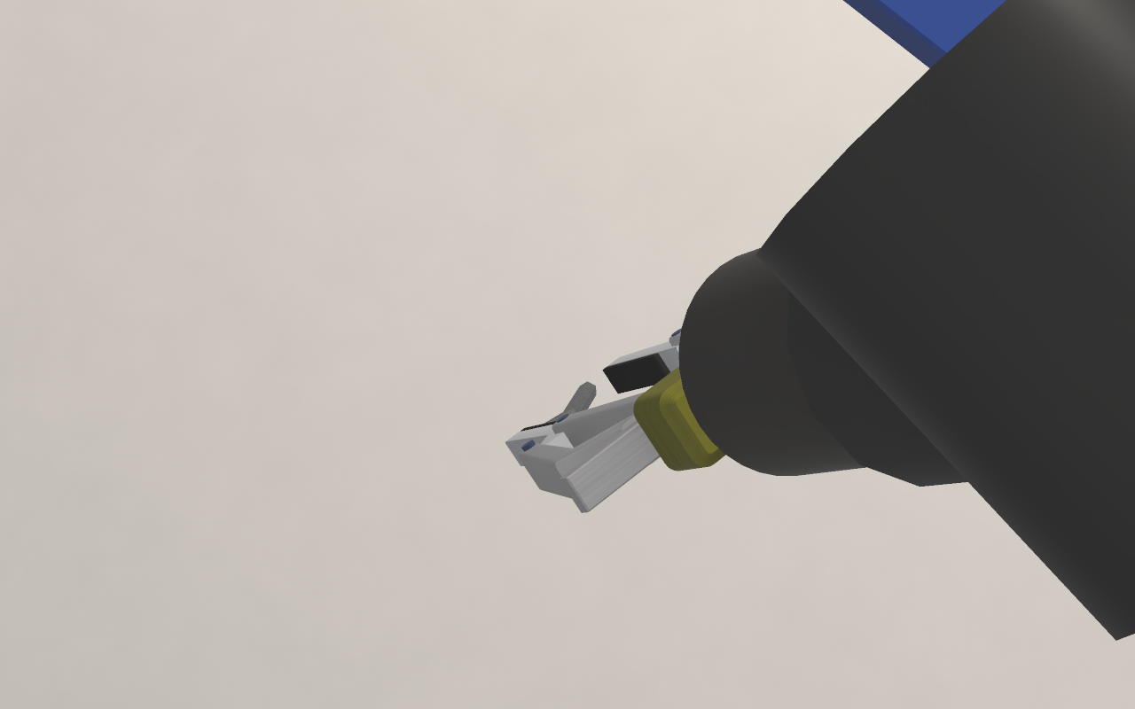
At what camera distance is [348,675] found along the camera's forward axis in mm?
1557

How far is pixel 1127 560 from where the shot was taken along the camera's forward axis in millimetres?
378

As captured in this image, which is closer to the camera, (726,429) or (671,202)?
(726,429)

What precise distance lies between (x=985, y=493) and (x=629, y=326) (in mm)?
1201

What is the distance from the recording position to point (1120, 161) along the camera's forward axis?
36.5cm

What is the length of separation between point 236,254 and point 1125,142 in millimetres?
1303

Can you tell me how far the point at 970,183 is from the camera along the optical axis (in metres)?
0.369

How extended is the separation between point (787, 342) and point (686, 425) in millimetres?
78

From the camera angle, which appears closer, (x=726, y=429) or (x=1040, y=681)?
(x=726, y=429)

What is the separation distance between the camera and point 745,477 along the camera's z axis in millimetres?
1582

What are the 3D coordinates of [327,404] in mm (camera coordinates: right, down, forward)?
(-197, 41, 1591)

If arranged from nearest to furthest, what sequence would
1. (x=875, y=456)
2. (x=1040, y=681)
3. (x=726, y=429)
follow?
(x=875, y=456), (x=726, y=429), (x=1040, y=681)

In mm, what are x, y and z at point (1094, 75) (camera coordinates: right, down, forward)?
(100, -53, 368)

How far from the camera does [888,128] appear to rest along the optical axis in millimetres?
373

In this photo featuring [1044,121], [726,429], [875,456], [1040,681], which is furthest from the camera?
[1040,681]

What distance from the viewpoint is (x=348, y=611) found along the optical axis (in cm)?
156.5

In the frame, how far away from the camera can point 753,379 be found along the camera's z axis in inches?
19.43

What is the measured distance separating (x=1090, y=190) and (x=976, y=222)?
0.022 metres

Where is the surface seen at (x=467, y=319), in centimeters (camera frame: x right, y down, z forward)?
(-8.3, -2.9, 160.2)

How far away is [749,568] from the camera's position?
1.570 meters

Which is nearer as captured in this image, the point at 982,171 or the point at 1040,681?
the point at 982,171

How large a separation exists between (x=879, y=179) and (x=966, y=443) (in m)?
0.060

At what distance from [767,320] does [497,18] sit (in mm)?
1196
